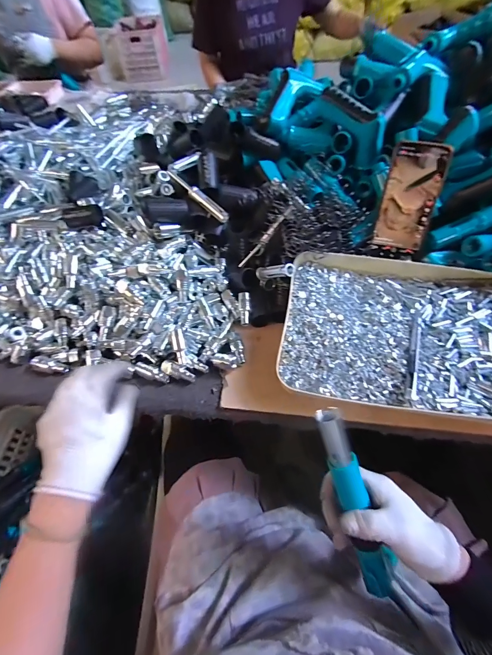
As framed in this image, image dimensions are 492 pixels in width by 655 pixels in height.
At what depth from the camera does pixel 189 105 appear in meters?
1.088

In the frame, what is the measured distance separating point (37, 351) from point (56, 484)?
0.870ft

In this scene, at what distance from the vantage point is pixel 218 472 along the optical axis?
0.505 metres

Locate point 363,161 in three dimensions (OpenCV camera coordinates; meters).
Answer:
(0.199, -0.280, 0.501)

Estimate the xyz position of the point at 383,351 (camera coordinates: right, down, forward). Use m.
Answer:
(0.175, 0.031, 0.377)

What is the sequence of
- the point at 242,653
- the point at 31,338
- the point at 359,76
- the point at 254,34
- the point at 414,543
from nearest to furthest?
the point at 242,653 < the point at 414,543 < the point at 31,338 < the point at 359,76 < the point at 254,34

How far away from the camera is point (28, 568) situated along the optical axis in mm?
275

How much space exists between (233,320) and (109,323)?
0.187 meters

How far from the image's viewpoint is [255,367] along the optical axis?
43.6 cm

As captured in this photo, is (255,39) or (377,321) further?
(255,39)

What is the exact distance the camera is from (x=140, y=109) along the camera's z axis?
1.025m

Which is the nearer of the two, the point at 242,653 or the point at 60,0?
the point at 242,653

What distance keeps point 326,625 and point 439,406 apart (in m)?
0.258

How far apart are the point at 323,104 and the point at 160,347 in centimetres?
48.1

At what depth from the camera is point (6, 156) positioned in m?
0.717

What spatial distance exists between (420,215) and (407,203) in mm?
29

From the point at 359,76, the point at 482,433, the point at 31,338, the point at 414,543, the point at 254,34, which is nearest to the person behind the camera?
the point at 414,543

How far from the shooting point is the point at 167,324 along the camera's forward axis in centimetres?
45.4

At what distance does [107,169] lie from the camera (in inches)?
28.77

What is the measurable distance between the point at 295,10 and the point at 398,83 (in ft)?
3.979

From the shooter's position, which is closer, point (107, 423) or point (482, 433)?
point (107, 423)

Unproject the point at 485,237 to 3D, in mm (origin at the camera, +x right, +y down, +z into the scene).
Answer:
(345, -129, 426)

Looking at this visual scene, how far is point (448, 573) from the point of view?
0.912 feet
